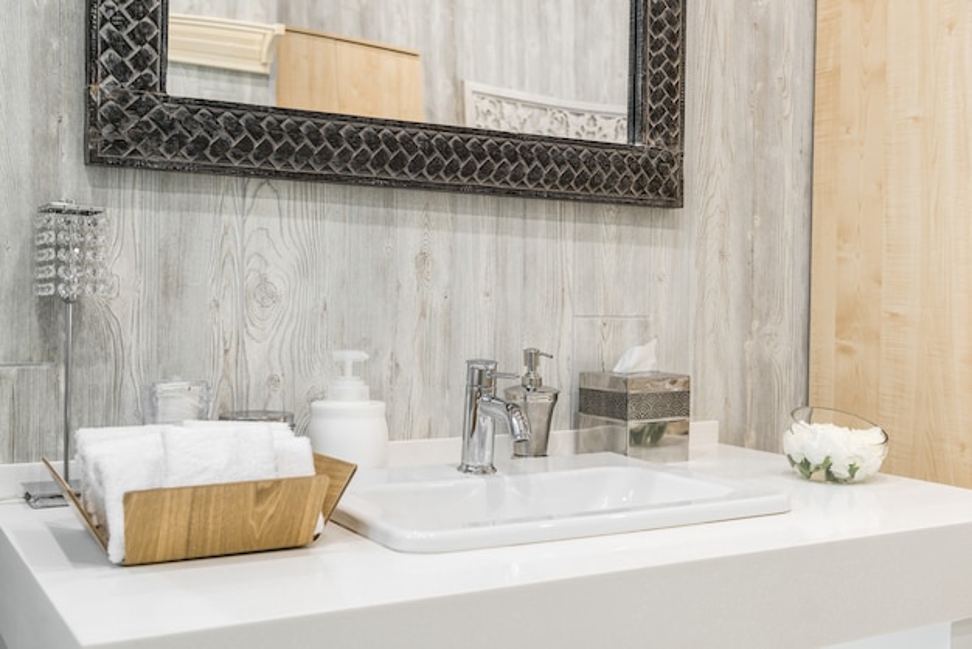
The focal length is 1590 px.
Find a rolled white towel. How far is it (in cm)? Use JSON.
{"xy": [121, 480], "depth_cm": 167.3}
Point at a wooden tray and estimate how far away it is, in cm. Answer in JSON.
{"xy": [221, 516], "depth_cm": 168.2}
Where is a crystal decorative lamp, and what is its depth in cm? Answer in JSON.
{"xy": [65, 281], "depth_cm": 197.9}
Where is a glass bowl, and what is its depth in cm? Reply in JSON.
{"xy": [833, 444], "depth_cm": 220.9}
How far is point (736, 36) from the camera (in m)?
2.634
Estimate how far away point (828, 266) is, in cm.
270.0
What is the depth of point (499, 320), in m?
2.370
